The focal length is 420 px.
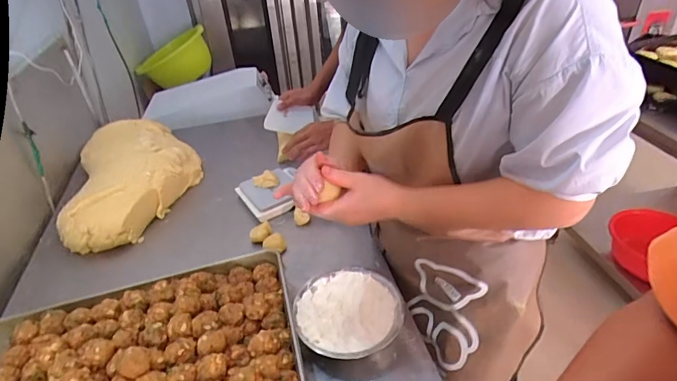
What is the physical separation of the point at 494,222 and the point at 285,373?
0.376 m

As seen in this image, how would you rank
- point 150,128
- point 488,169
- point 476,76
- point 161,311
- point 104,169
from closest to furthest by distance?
point 476,76 < point 488,169 < point 161,311 < point 104,169 < point 150,128

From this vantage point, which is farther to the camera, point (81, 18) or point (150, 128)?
point (81, 18)

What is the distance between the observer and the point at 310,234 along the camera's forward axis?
0.970 meters

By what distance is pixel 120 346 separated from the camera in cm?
64.3

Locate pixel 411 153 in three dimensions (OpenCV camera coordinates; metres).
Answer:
(0.112, -0.056, 0.639)

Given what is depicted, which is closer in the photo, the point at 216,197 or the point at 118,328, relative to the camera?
the point at 118,328

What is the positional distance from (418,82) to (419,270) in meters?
0.345

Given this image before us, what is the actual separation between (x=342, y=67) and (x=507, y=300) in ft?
1.630

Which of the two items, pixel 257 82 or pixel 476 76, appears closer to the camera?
pixel 476 76

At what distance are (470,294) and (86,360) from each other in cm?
60.5

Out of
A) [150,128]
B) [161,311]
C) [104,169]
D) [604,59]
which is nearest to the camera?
[604,59]

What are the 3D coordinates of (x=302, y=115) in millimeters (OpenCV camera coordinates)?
(-105, -217, 1213)

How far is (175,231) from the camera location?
39.32 inches

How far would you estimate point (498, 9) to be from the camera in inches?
20.32

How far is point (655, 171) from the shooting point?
69.50 inches

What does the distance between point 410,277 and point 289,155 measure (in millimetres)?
452

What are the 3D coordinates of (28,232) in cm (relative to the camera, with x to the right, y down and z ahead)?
(-74.2, 10.1, 100.1)

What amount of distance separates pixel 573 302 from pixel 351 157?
143.3 cm

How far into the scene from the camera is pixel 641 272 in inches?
56.47

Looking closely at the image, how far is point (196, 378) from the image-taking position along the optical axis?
23.59 inches

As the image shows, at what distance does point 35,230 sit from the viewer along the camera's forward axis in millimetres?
1016

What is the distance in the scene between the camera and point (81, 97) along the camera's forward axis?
1.358 metres
